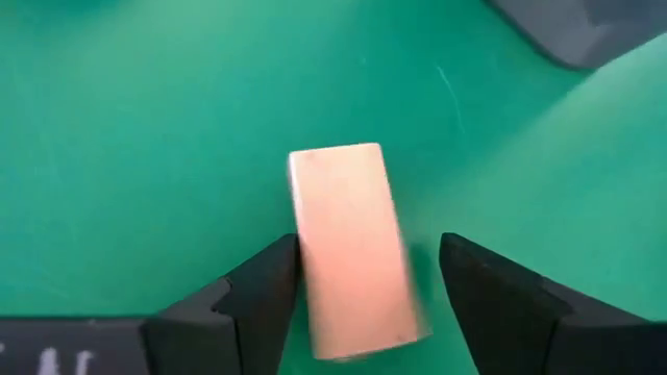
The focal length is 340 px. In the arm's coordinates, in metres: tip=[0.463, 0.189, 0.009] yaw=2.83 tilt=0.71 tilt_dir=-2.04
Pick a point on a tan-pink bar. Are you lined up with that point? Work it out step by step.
Tan-pink bar: pixel (365, 310)
Spot straight below the gripper: (367, 247)
Error right in the image ≈ -0.003 m
Error up in the image ≈ -0.020 m
Image right, in the arm's axes = (cos(yaw), sin(yaw)) = (cos(2.83), sin(2.83)) = (-0.952, 0.307)
Image up, in the arm's axes = (-sin(yaw), cos(yaw)) = (-0.307, -0.952)
Move = error right × image right + error up × image up = -0.003 × (-0.952, 0.307) + (-0.020) × (-0.307, -0.952) = (0.009, 0.018) m
Goal = tip + move = (0.463, 0.189) + (0.009, 0.018) = (0.472, 0.207) m
Length of the move = √(0.009² + 0.018²) = 0.02012 m
Lined up (within 0.02 m)? 0.02012 ≥ 0.02, so no
